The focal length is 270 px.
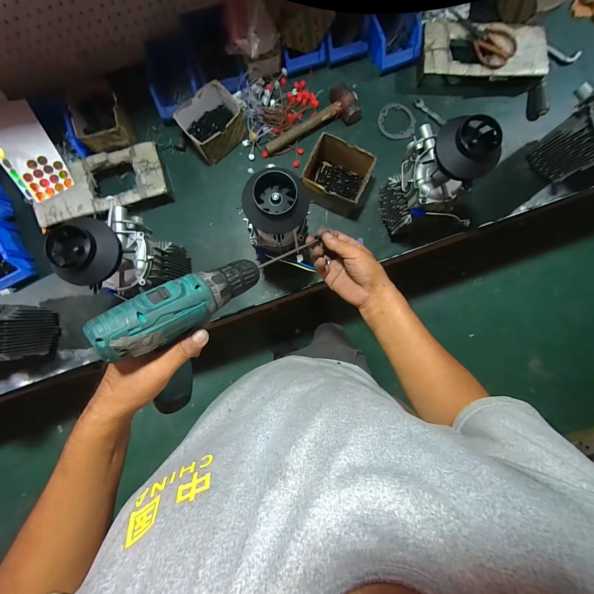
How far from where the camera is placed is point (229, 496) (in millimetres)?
192

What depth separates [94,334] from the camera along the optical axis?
237 millimetres

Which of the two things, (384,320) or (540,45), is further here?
(540,45)

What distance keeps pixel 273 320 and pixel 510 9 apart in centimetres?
133.1

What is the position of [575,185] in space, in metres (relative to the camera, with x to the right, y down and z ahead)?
(0.793, -0.317, 0.770)

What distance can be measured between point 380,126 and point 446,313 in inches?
43.91

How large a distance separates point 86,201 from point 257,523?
0.821 m

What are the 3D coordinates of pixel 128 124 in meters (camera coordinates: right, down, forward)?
(-0.440, -0.453, 0.708)

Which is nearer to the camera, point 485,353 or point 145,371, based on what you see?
point 145,371

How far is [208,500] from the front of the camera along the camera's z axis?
0.649 feet

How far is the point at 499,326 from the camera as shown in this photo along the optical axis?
146.2 centimetres

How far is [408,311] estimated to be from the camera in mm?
396

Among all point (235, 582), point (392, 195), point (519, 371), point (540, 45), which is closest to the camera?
point (235, 582)

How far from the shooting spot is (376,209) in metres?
0.761

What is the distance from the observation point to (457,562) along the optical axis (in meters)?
0.139

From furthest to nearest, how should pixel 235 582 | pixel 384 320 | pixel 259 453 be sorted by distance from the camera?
pixel 384 320
pixel 259 453
pixel 235 582

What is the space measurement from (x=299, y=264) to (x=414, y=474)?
40.9cm

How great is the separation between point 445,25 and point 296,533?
1133mm

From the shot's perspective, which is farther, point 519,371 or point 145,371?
point 519,371

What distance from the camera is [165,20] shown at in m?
0.689

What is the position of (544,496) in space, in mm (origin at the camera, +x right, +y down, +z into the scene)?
(161, 129, 175)

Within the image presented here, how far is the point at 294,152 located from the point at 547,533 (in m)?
0.827

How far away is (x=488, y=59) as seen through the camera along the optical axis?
74.1 cm
